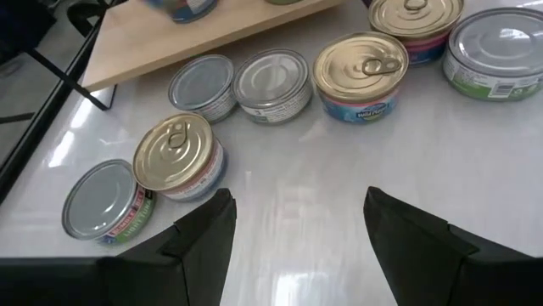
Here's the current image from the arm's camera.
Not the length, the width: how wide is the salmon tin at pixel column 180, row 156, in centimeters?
8.3 centimeters

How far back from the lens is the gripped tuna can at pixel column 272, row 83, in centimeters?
29.8 centimeters

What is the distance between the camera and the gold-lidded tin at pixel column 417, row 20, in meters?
0.267 meters

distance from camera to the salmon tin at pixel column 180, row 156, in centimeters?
26.8 centimeters

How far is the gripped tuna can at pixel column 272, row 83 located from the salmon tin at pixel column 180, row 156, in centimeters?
12.3 centimeters

